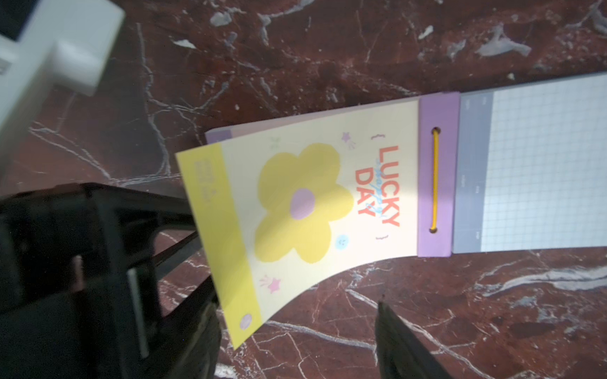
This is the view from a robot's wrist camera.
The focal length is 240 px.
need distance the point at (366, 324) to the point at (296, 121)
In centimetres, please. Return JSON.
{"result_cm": 16.3}

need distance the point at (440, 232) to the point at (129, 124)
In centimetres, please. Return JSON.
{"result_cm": 22.2}

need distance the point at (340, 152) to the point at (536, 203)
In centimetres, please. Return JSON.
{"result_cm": 12.1}

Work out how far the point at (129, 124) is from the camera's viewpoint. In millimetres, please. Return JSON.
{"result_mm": 165}

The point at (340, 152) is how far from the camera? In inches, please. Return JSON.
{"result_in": 5.3}

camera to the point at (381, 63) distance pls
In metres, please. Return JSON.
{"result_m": 0.137}

